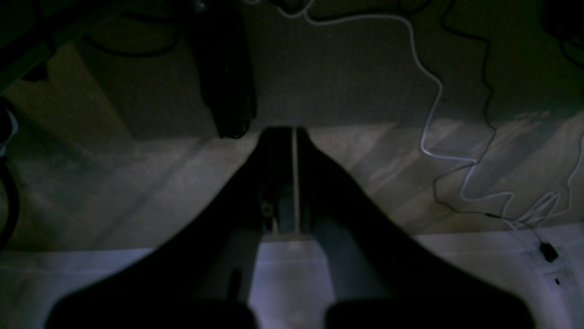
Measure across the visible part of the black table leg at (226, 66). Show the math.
Real span: about 11.3 cm
Edge pixels: (199, 73), (250, 60)
Apparent span = sqrt((250 - 199)^2 + (73 - 60)^2) = 53 px
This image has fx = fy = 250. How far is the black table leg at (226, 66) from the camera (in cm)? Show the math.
Depth = focal length * real span / apparent span = 250 * 11.3 / 53 = 53.3 cm
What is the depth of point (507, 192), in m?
0.936
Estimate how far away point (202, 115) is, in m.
0.659
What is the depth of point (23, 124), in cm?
65.1
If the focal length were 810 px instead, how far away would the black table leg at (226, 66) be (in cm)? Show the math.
Depth = focal length * real span / apparent span = 810 * 11.3 / 53 = 172.7 cm
